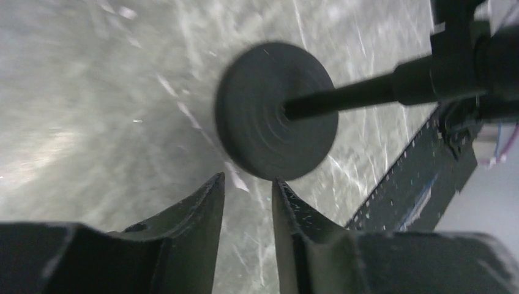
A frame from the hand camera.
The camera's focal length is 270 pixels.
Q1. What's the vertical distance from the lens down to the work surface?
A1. 192 mm

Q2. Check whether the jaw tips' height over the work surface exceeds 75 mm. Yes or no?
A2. no

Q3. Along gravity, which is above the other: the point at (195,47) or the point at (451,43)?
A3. the point at (451,43)

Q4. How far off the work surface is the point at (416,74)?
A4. 126 mm

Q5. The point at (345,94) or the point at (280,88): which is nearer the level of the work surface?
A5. the point at (280,88)

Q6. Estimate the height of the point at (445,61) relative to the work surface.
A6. 138 mm

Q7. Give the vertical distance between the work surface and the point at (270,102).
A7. 17 mm

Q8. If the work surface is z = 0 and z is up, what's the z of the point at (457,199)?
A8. 0 mm

